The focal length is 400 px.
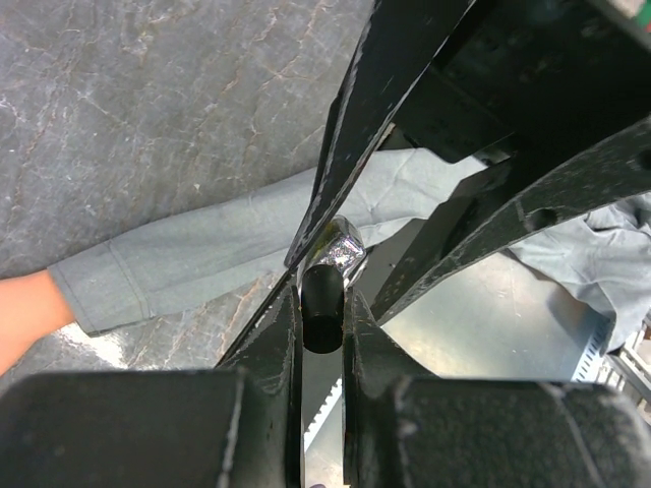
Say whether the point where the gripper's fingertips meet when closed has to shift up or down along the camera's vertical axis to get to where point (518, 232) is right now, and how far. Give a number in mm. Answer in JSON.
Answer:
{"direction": "up", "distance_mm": 23}

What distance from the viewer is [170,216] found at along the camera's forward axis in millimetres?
378

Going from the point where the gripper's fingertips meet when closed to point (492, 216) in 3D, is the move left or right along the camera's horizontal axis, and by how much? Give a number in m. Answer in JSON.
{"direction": "right", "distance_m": 0.053}

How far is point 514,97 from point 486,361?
1.617 ft

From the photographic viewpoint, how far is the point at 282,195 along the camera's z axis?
1.231 feet

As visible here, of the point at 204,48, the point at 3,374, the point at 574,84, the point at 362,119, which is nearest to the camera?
the point at 574,84

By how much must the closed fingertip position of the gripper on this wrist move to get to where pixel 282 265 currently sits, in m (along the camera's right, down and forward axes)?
(-0.046, 0.001, 0.243)

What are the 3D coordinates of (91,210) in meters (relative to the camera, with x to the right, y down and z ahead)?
(-0.213, -0.031, 0.351)

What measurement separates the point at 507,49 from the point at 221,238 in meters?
0.292

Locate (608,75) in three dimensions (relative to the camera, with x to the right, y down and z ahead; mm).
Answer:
(67, -41, 94)

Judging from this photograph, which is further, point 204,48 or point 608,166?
point 204,48

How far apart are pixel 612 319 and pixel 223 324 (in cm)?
55.4

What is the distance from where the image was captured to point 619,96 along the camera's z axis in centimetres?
9.7

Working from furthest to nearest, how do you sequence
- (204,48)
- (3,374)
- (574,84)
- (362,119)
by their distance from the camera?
(204,48)
(3,374)
(362,119)
(574,84)

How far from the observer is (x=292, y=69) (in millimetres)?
435

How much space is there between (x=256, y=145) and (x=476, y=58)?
331 mm

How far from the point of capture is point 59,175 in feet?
1.119

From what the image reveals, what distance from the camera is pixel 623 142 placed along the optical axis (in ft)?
0.313

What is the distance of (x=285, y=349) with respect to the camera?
89 mm

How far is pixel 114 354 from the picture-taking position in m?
0.355

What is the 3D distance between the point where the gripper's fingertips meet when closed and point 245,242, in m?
0.228

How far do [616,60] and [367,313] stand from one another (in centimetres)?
8.7

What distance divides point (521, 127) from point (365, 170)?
282 millimetres

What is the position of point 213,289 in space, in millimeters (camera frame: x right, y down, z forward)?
(-107, 40, 361)

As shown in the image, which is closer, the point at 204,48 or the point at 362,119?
the point at 362,119

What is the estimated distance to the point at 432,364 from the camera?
0.502 metres
